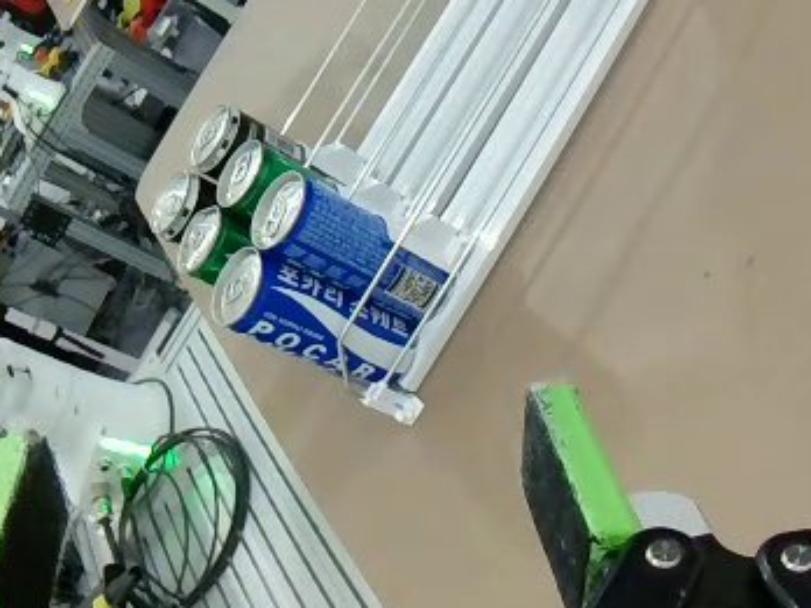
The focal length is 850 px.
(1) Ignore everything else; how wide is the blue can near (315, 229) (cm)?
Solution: Around 5.0 centimeters
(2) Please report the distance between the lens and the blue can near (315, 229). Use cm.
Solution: Around 50.0 centimeters
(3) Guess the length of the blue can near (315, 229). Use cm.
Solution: Around 13.0 centimeters
